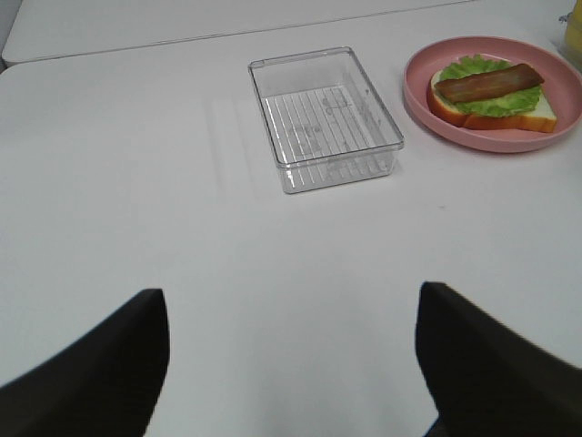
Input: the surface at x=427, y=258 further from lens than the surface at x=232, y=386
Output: yep
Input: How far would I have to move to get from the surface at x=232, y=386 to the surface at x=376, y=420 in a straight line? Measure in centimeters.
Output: ~11.1 cm
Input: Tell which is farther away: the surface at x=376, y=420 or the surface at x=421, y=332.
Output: the surface at x=376, y=420
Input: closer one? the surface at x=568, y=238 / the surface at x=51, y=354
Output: the surface at x=51, y=354
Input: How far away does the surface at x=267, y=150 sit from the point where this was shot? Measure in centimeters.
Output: The surface at x=267, y=150 sits about 52.4 cm away.
